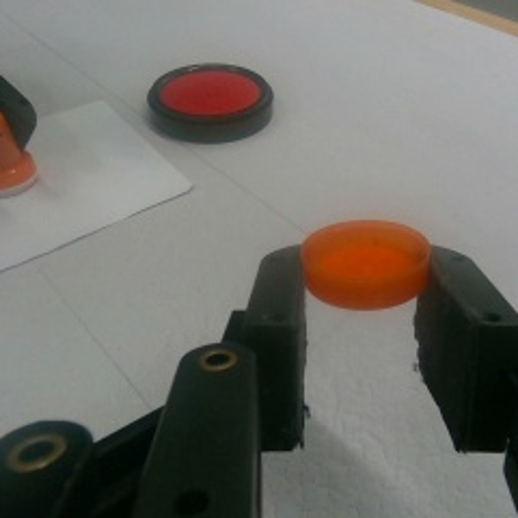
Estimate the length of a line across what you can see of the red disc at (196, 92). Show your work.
Actual size: about 5.5 cm
Edges: (160, 92), (260, 92)
Apparent size = 260 - 160 = 100 px
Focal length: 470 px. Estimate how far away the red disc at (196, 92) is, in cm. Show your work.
Depth = focal length * actual size / apparent size = 470 * 5.5 / 100 = 25.9 cm
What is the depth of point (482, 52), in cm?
35.5
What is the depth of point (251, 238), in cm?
20.0
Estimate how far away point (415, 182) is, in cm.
23.5
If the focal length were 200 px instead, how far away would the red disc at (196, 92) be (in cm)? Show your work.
Depth = focal length * actual size / apparent size = 200 * 5.5 / 100 = 11.0 cm
